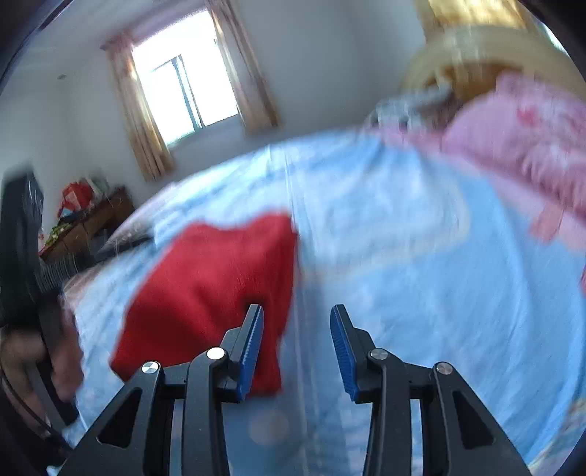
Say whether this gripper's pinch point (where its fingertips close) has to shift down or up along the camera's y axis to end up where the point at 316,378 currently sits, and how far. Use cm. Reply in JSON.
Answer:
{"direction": "down", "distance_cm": 5.6}

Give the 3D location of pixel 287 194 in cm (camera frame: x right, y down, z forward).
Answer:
(-1.5, -11.2, 43.1)

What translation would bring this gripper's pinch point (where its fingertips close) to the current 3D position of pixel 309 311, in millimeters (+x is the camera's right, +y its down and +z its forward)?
(12, 18, 71)

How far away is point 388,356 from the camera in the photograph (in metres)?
0.071

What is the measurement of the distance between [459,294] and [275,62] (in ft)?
6.925

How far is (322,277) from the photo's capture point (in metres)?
0.232

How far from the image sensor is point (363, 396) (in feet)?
0.203

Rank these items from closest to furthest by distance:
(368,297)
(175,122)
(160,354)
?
1. (160,354)
2. (368,297)
3. (175,122)

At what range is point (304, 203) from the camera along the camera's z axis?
14.69 inches

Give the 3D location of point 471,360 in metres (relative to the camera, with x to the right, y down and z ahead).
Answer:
(0.120, 0.074, 0.104)

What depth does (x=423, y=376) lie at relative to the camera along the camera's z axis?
0.211 feet

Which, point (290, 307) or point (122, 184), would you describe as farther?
point (122, 184)

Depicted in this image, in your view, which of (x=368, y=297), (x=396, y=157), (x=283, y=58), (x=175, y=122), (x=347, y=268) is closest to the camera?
(x=368, y=297)

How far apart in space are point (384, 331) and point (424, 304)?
4.3cm

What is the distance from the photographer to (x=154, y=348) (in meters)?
0.152

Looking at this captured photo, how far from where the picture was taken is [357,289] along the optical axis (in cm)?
20.5

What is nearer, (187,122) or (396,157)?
(396,157)

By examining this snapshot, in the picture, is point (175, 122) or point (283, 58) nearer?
point (283, 58)

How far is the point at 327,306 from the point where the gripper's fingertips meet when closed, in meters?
0.077

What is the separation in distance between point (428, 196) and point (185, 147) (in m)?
2.144

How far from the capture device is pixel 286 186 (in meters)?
0.469

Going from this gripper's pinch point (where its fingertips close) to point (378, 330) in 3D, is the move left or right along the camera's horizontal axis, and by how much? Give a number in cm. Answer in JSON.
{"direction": "right", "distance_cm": 6.5}

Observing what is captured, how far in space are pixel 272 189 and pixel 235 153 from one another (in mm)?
1650

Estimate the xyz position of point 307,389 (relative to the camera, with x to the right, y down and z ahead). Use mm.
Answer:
(8, 98, 139)

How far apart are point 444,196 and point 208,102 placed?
216.6 centimetres

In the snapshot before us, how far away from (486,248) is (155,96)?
2.569 metres

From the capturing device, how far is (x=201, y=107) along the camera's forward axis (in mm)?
1660
